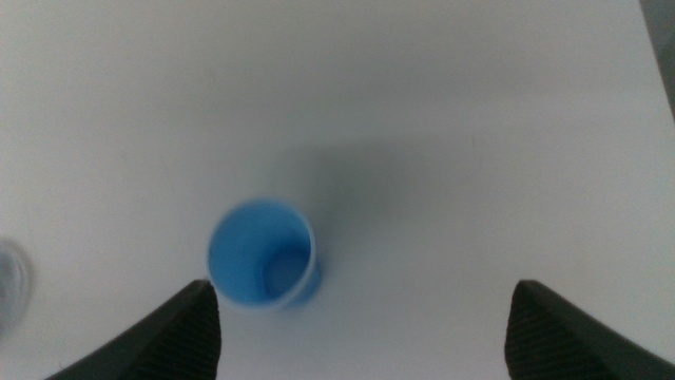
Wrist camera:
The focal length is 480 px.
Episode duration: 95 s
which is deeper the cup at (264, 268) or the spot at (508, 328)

the cup at (264, 268)

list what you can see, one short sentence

A blue cup, part of a clear round object at the left edge, a pale tabletop and two dark gripper fingers.

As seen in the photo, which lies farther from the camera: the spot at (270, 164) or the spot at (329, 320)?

the spot at (270, 164)

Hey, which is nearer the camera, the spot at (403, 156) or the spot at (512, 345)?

the spot at (512, 345)

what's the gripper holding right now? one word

Nothing

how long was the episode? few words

95 seconds

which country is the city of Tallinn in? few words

Estonia

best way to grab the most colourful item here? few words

Gently, by its sides

